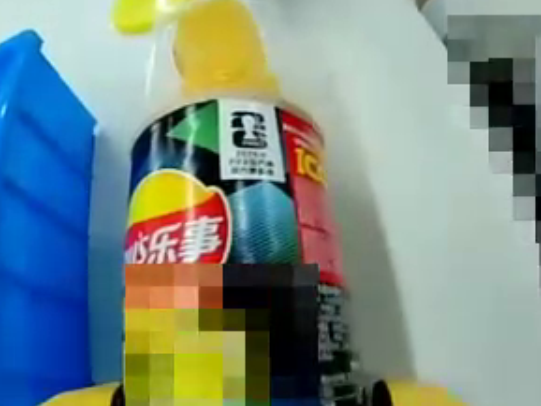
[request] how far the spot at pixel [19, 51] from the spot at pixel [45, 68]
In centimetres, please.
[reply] Roughly 1.9 centimetres in a straight line.
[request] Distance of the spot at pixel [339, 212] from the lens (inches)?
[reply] The spot at pixel [339, 212] sits about 6.3 inches away.
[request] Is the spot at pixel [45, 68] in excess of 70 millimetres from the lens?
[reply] yes
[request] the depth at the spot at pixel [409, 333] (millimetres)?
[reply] The spot at pixel [409, 333] sits about 133 millimetres away.
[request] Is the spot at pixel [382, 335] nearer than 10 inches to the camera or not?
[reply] yes
